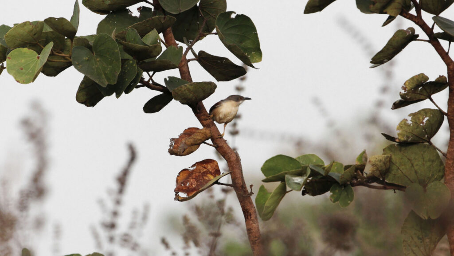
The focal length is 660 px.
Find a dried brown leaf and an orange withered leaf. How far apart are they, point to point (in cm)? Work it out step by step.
Dried brown leaf: at (188, 141), depth ≈ 103.7 cm
Orange withered leaf: at (196, 178), depth ≈ 107.4 cm
Difference in the image plane ≈ 6.1 cm
Depth difference = 107.4 - 103.7 = 3.7 cm
Straight-line distance = √(difference in the image plane² + depth difference²) = √(6.1² + 3.7²) = 7.1 cm
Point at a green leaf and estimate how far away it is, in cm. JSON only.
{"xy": [413, 164], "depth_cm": 103.2}
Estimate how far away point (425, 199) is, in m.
0.985
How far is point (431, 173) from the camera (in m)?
1.028
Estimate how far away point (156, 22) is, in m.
1.082
